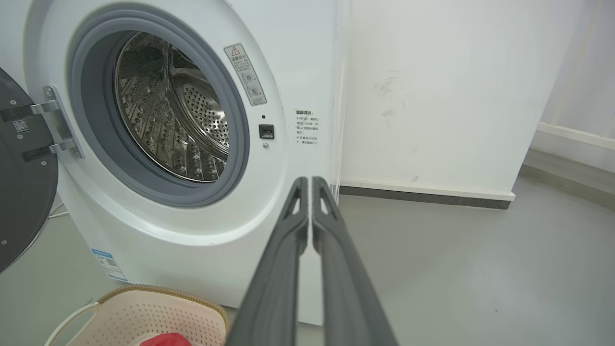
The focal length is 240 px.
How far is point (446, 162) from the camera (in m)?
0.91
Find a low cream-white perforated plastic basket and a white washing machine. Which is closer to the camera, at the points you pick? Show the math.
Low cream-white perforated plastic basket: at (140, 311), depth: about 51.3 cm
White washing machine: at (189, 87), depth: about 73.0 cm
Comparison: 51.3 < 73.0
Answer: low cream-white perforated plastic basket
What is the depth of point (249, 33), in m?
0.29
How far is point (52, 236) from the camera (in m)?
0.85
